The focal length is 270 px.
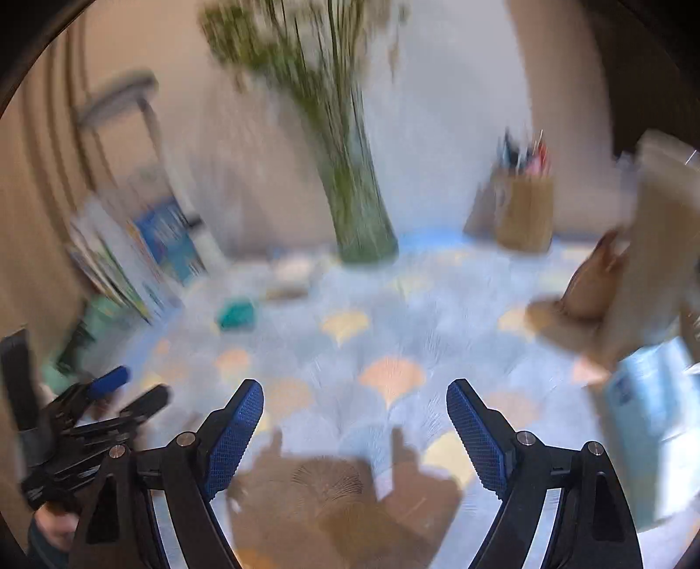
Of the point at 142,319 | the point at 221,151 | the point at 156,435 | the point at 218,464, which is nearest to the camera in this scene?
the point at 218,464

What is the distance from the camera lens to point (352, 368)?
249 millimetres

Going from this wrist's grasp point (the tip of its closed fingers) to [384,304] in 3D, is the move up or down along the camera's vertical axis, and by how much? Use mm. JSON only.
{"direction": "up", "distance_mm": 42}

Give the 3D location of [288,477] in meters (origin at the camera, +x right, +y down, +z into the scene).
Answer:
(-0.051, 0.133, 0.178)

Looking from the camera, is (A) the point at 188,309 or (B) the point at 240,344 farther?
(A) the point at 188,309

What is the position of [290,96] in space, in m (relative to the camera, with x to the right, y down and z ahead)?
(-0.081, -0.278, 0.264)

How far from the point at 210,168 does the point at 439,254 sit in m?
0.444

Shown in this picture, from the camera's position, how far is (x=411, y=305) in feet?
0.953

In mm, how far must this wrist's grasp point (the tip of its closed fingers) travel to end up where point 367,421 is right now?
92

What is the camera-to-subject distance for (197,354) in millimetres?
322

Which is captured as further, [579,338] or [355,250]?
[355,250]

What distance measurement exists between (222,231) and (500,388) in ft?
1.853

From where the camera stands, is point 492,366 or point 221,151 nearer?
point 492,366

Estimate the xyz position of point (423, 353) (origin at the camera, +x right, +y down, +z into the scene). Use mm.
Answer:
(65, 41, 240)

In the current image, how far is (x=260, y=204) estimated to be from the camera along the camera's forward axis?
0.452 metres

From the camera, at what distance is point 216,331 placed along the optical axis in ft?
1.151

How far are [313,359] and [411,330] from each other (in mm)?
104

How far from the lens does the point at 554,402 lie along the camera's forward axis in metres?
0.161

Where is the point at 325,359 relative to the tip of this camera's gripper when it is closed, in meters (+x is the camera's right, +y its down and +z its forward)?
(-0.028, 0.014, 0.137)

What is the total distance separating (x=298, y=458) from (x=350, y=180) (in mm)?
330

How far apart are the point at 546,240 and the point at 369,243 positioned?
256 mm

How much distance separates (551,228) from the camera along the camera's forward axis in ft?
0.939

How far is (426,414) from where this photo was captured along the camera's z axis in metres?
0.194

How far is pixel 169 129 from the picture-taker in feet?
1.178

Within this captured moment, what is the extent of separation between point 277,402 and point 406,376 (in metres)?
0.123

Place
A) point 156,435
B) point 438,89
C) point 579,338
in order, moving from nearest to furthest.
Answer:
point 579,338 → point 156,435 → point 438,89

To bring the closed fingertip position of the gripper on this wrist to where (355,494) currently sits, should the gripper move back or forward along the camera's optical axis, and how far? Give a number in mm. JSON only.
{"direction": "forward", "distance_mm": 30}
